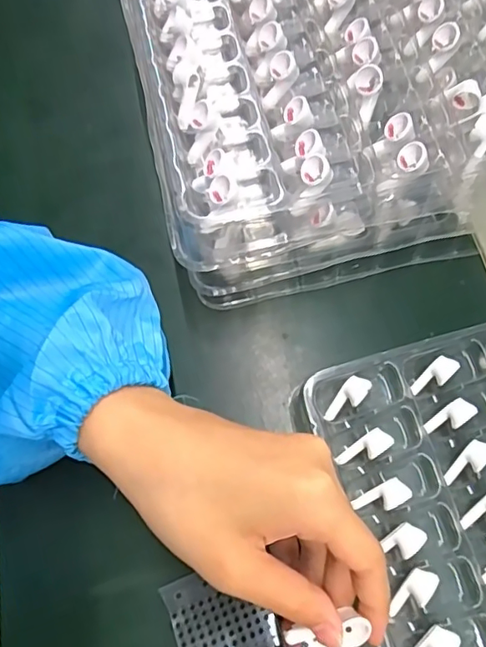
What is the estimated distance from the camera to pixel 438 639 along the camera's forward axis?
229mm

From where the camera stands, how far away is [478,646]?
0.235 metres

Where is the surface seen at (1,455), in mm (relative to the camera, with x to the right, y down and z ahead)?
(-102, 56, 240)

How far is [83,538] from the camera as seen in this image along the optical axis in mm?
277

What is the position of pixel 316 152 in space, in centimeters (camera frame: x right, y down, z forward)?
(3.7, -8.6, 26.9)

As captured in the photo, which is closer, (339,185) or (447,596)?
(447,596)

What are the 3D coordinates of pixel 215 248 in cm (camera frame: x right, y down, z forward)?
(-1.4, -3.9, 28.8)

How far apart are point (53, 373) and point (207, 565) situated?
0.315 ft

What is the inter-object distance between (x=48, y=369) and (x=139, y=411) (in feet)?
0.128

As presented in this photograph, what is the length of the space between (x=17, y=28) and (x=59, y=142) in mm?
115

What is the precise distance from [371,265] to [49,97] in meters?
0.265

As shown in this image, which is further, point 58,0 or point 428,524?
point 58,0

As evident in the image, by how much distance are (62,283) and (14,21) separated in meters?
0.270

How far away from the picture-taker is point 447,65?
309mm

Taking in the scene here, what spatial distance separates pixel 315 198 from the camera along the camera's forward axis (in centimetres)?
28.0

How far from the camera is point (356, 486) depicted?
0.271 meters

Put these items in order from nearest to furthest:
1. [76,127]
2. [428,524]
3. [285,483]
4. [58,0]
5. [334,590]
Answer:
1. [285,483]
2. [334,590]
3. [428,524]
4. [76,127]
5. [58,0]

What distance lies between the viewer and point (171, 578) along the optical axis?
26.9 cm

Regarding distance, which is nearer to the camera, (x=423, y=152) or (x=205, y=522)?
(x=205, y=522)

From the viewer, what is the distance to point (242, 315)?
0.326 m

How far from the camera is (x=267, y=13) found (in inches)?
12.26

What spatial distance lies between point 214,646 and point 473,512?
0.140 metres

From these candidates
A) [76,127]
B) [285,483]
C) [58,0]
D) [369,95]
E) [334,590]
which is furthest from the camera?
[58,0]
